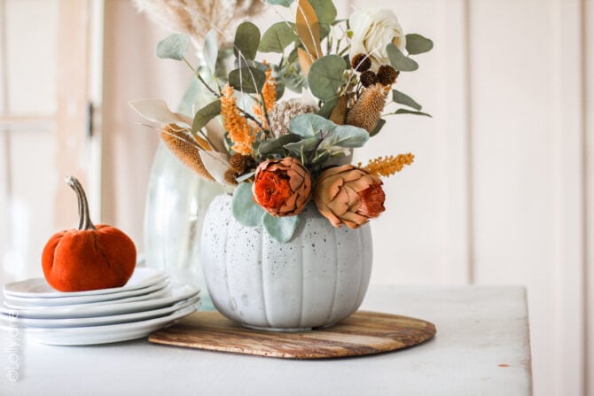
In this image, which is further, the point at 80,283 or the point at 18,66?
the point at 18,66

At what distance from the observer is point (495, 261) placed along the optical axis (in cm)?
171

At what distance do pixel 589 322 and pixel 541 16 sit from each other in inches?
28.7

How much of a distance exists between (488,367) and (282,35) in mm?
390

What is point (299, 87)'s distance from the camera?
78 cm

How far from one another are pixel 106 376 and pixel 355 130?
311 millimetres

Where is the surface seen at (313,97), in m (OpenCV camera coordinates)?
(0.02, -0.10, 0.72)

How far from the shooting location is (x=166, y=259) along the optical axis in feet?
2.99

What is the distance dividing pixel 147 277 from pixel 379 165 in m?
0.30

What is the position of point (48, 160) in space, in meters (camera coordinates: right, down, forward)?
(-0.62, -0.09, 1.76)

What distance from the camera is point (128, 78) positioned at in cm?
190

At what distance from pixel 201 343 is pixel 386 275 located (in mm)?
1122

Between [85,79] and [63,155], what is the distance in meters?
0.20

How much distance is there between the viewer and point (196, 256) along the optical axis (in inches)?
35.8

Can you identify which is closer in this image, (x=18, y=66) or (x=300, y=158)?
(x=300, y=158)

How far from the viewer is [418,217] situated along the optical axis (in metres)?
1.74

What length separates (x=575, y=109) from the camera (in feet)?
5.36

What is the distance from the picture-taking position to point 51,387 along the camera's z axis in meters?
0.59

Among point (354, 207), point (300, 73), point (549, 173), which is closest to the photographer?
point (354, 207)

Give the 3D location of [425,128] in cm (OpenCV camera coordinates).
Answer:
(31, -17, 172)

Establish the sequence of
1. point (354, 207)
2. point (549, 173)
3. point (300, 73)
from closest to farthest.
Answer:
point (354, 207) → point (300, 73) → point (549, 173)

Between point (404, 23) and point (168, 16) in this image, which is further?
point (404, 23)

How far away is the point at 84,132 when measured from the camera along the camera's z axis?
5.72 feet
